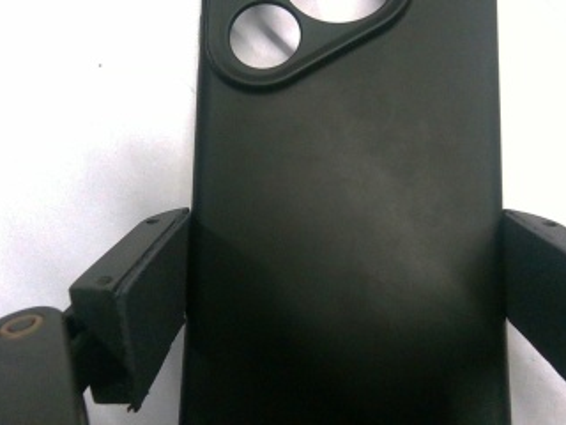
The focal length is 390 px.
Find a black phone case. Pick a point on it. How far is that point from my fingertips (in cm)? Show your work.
Where the fingertips would meet: pixel (337, 234), depth ≈ 11.2 cm
Black phone case: pixel (345, 332), depth ≈ 8.1 cm
Forward = object depth − fingertip depth = 8.1 − 11.2 = -3.1 cm
Right of the fingertips ≈ -0.1 cm
Down from the fingertips ≈ 1.9 cm
Straight-line distance = √(forward² + right² + down²) = √((-3.1)² + (-0.1)² + 1.9²) = 3.6 cm
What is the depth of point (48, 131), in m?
0.106
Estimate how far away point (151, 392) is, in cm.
8.9
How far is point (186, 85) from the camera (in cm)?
10.8
